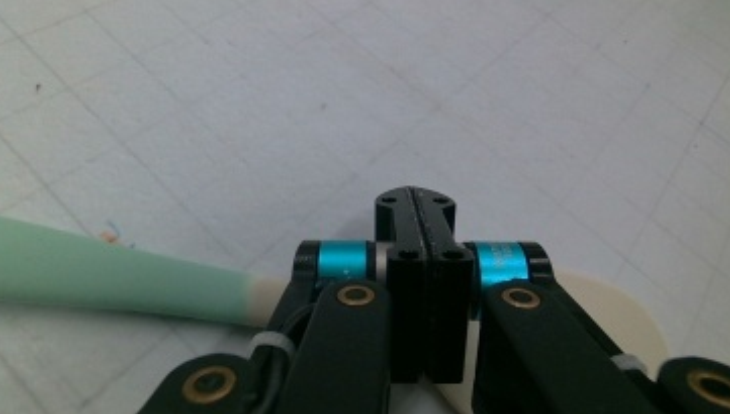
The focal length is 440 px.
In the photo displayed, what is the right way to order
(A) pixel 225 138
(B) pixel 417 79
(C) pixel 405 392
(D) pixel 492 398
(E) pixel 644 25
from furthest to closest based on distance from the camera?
1. (E) pixel 644 25
2. (B) pixel 417 79
3. (A) pixel 225 138
4. (C) pixel 405 392
5. (D) pixel 492 398

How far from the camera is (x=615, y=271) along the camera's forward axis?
12.4 cm

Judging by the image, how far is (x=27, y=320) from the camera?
3.48 inches

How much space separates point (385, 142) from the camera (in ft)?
0.426

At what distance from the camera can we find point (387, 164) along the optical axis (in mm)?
126

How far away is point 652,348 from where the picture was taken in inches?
3.86

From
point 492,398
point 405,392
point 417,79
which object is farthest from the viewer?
point 417,79

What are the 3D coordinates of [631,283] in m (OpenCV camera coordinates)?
(0.076, 0.022, 0.124)

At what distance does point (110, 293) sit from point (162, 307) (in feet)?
0.035

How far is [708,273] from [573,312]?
9.1cm

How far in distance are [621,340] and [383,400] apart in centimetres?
7.3

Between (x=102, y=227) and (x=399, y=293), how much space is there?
0.235 feet

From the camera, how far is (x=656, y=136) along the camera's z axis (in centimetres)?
15.7

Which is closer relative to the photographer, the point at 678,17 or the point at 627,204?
the point at 627,204

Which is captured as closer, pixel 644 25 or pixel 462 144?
pixel 462 144

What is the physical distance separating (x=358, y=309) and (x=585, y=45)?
16.1cm

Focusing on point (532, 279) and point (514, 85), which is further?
point (514, 85)

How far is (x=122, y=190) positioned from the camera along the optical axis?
0.346 ft

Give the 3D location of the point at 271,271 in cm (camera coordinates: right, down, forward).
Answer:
(-2.2, 1.5, 10.4)

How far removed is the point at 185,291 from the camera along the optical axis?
0.094 meters

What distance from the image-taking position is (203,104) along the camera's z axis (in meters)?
0.123

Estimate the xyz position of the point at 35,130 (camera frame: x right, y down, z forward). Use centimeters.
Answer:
(-8.2, -1.9, 10.8)
